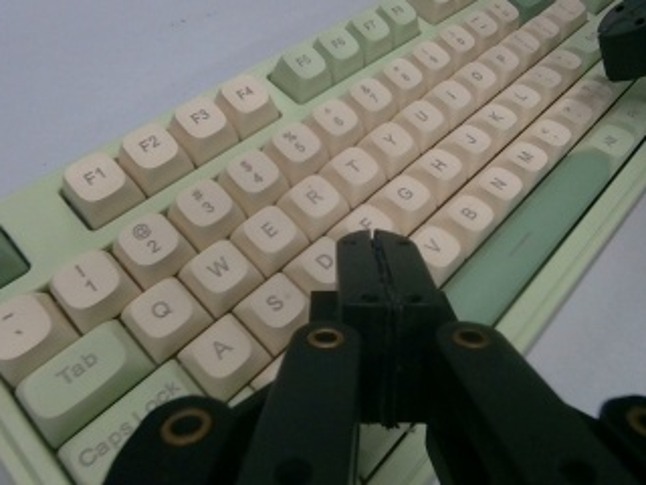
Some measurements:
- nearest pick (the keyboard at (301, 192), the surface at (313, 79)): the keyboard at (301, 192)
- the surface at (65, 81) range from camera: 0.206 m
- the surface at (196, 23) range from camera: 0.239 m
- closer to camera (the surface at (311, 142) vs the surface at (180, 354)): the surface at (180, 354)
